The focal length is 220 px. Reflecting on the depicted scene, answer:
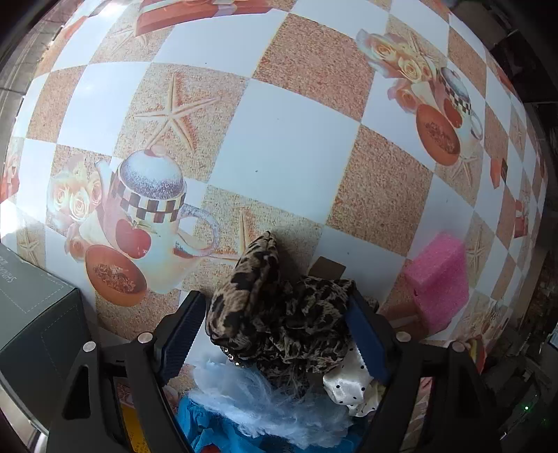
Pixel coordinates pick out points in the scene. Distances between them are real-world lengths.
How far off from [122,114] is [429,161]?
205 millimetres

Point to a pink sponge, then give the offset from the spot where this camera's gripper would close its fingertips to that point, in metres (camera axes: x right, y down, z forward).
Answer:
(439, 282), offset (0.115, -0.004, -0.017)

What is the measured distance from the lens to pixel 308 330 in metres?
0.097

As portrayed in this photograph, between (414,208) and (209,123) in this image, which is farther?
(414,208)

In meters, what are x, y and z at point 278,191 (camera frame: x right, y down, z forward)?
(0.003, -0.025, 0.112)

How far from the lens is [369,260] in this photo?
0.414ft

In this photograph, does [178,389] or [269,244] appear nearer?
[269,244]

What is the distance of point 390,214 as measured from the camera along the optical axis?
121 mm

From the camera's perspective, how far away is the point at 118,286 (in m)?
0.114

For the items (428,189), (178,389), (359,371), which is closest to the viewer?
(359,371)

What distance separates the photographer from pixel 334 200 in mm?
116

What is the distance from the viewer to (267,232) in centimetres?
11.5

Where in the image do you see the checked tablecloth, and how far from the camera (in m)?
(286, 139), 0.106 m

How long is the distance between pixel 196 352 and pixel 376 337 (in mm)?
121

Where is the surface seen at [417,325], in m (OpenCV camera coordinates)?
(0.128, 0.078, 0.148)

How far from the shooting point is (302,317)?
96 mm

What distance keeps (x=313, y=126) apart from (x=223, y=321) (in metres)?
0.106

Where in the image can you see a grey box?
(34, 314)

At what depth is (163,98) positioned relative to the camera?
3.61 inches

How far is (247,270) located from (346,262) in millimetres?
65
